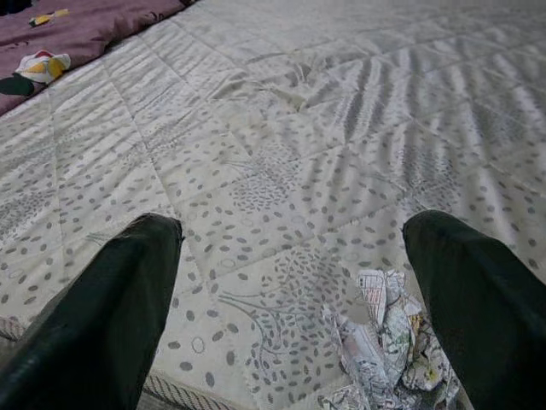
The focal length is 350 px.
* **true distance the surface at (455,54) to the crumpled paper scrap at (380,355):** 53.0 cm
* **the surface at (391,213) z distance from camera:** 30.5 cm
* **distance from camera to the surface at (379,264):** 26.8 cm
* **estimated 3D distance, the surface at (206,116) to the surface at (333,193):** 22.2 cm
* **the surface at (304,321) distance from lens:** 23.8 cm
